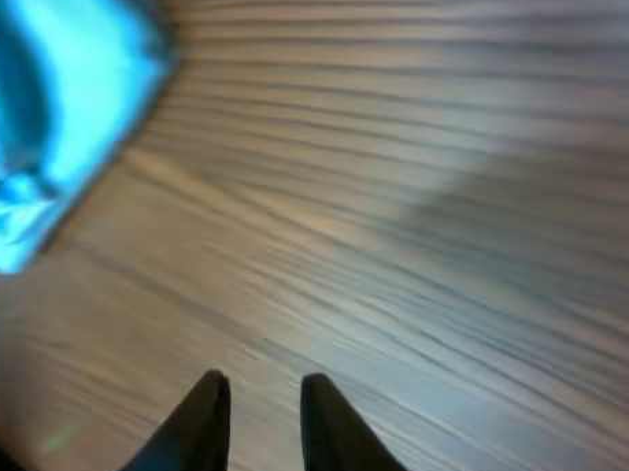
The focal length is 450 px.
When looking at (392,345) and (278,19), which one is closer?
(278,19)

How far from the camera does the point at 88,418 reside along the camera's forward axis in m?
0.33

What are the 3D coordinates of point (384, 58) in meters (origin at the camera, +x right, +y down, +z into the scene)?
(0.024, -0.062, 0.159)

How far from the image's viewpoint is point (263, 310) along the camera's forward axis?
217 millimetres

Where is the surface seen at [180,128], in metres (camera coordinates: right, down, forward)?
(-0.064, -0.051, 0.205)

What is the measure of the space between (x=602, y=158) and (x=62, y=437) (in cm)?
41.8

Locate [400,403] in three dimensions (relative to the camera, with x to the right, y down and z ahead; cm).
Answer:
(3.7, 7.3, 20.0)

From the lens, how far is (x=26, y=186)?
215 millimetres

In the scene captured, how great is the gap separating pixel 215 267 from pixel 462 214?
0.392 feet

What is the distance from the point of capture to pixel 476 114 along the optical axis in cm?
15.3

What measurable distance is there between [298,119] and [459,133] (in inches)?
2.41

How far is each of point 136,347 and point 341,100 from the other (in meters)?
0.20

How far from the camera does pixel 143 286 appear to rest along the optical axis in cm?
25.1

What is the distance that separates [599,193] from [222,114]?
0.14m

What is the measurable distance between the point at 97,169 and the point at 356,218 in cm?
15.1

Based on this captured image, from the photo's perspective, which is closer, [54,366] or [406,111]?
[406,111]

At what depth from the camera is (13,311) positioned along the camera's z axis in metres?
0.33

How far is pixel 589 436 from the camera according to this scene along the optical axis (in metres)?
0.17

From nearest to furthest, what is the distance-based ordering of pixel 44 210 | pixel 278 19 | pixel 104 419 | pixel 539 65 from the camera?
pixel 539 65, pixel 278 19, pixel 44 210, pixel 104 419

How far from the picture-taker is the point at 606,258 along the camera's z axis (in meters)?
0.15

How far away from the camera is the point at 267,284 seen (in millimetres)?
211

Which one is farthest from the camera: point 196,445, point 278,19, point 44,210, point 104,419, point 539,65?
point 104,419

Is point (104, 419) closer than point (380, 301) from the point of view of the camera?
No
